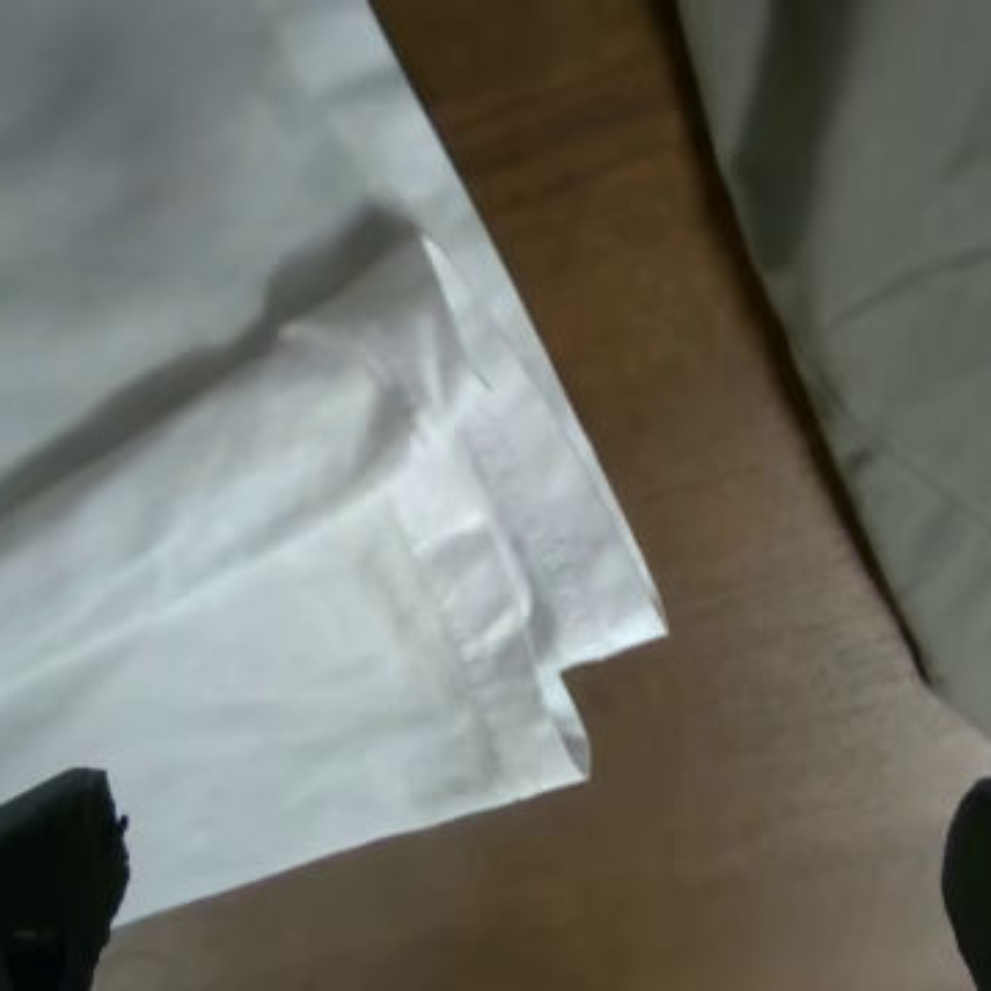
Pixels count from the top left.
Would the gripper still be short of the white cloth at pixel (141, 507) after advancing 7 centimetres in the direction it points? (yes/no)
yes
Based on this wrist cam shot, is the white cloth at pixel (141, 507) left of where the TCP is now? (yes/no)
yes
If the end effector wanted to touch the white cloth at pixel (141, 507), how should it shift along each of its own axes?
left by 9.8 centimetres, down by 2.4 centimetres, forward by 12.6 centimetres
